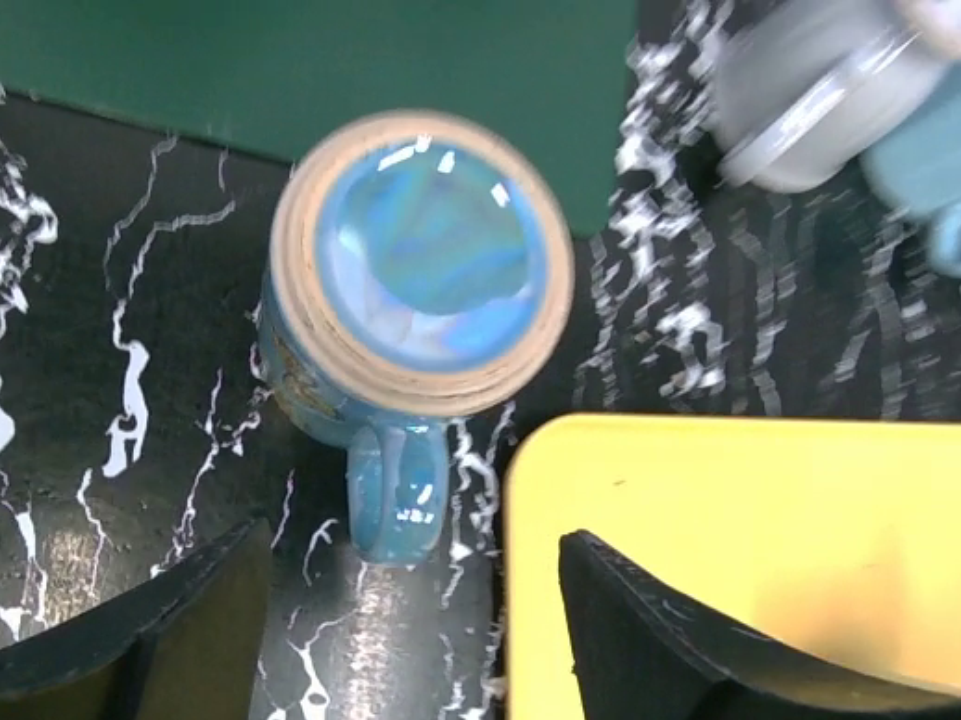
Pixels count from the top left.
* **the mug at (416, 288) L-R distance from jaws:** Left by 0.2 cm
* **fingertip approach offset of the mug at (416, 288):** 7.2 cm
